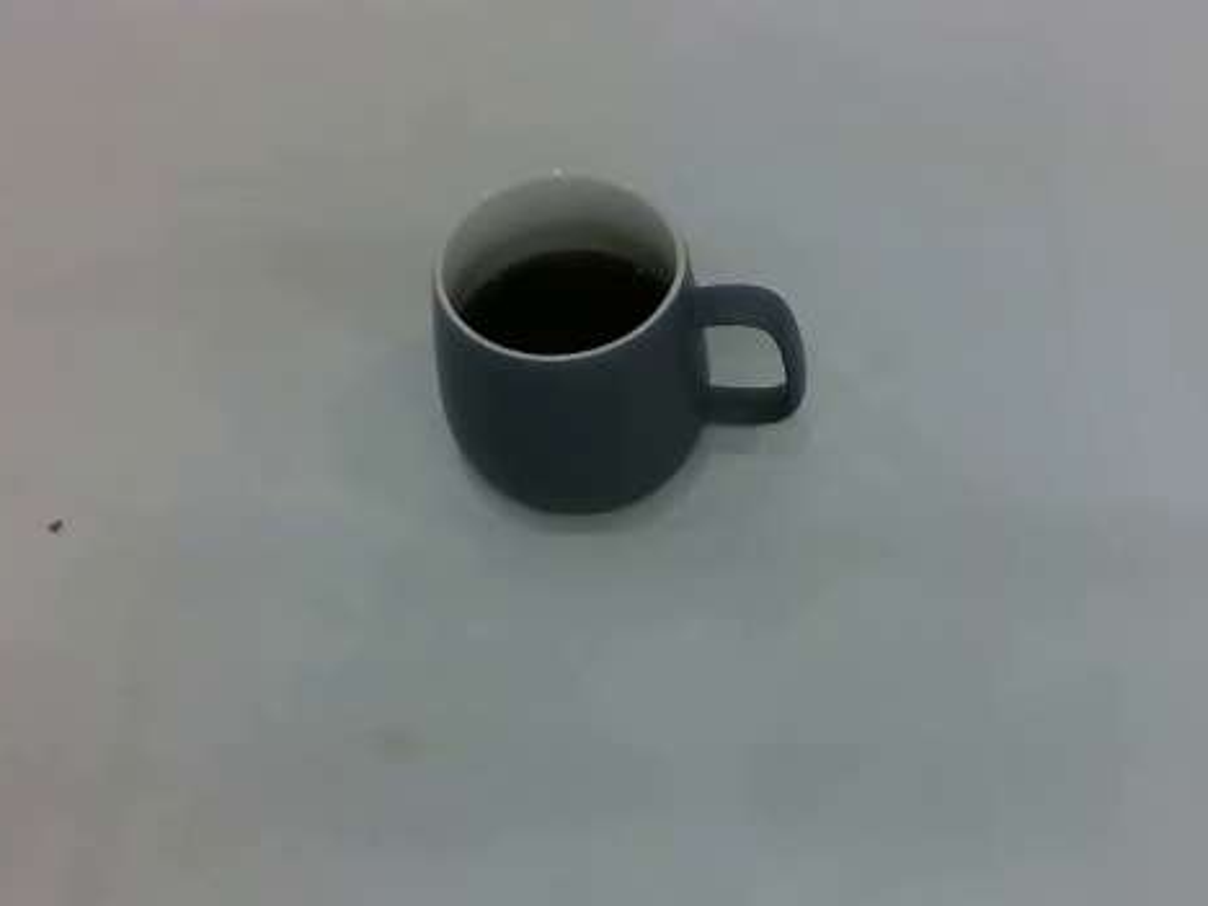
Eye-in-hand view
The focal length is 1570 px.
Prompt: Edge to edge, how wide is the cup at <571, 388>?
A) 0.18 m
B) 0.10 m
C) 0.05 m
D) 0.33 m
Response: B)

